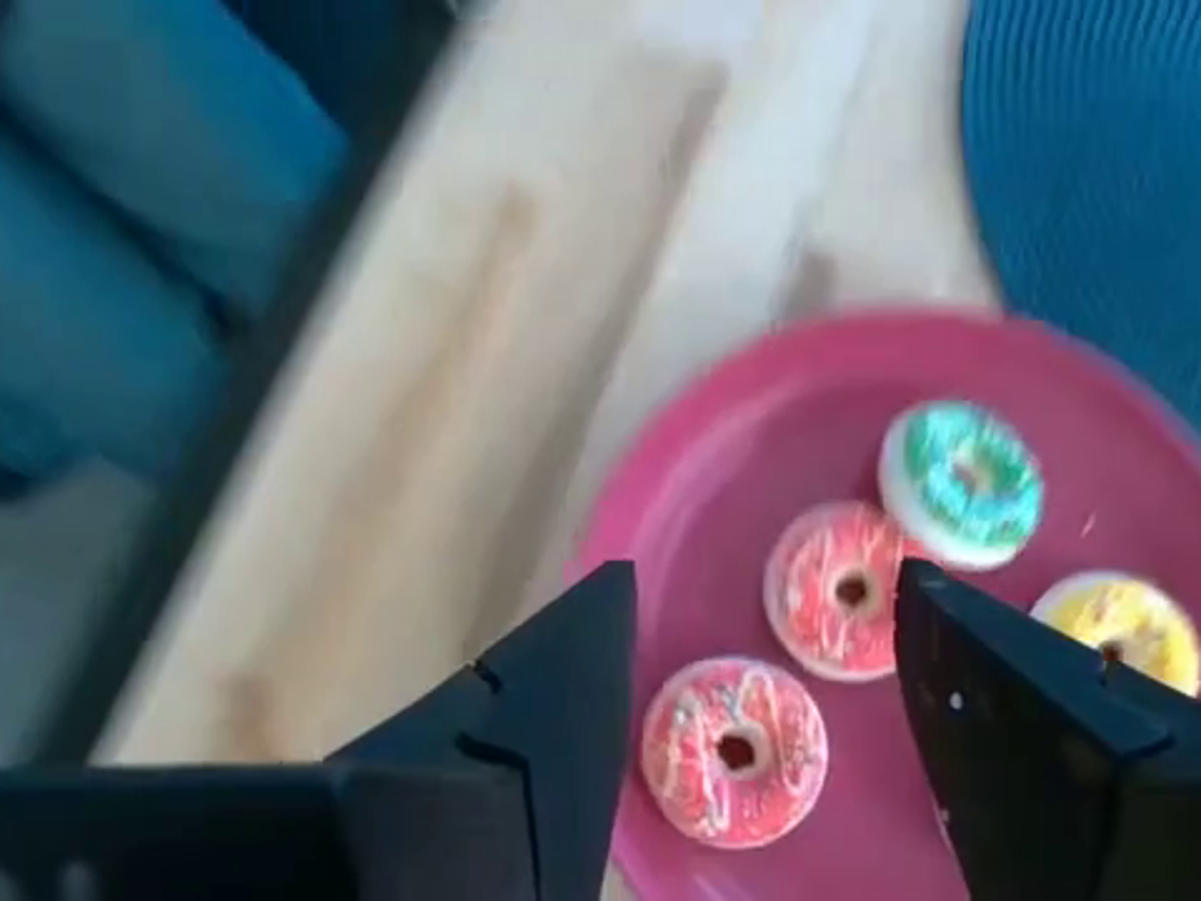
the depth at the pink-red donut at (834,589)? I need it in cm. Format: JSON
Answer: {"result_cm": 21.2}
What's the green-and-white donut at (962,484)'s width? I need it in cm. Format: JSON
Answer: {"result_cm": 4.7}
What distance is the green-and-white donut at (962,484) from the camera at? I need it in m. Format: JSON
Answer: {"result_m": 0.217}
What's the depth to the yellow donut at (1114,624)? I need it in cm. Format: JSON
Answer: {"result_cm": 21.4}
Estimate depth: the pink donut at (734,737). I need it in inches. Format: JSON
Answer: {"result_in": 8.0}
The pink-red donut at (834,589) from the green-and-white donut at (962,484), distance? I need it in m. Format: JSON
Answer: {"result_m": 0.045}
